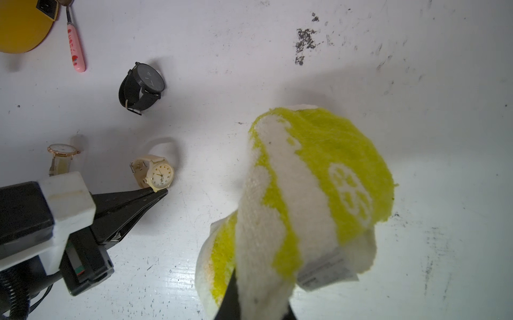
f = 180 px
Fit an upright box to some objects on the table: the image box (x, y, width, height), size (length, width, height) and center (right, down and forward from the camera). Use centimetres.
black wristwatch: [119, 62, 46, 53]; [6.5, 5.7, 4.0]; [-16.5, -9.1, 25.1] cm

